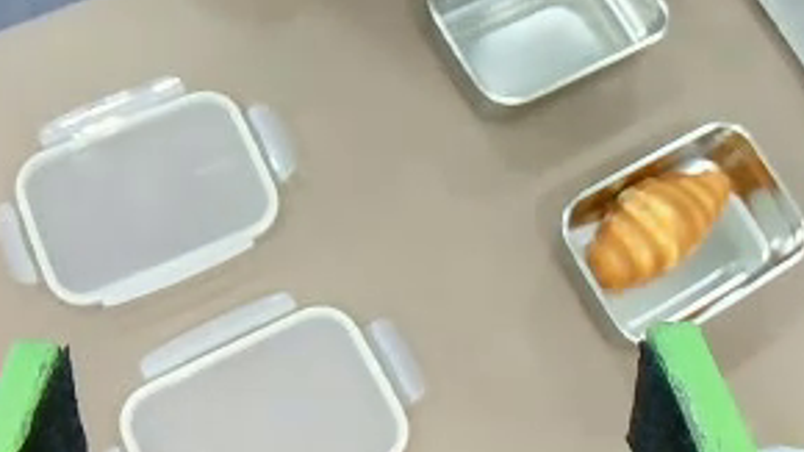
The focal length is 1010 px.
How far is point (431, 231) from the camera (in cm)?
76.4
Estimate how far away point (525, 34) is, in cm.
85.5
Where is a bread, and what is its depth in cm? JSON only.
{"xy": [669, 212], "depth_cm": 73.4}
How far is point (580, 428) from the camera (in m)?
0.704
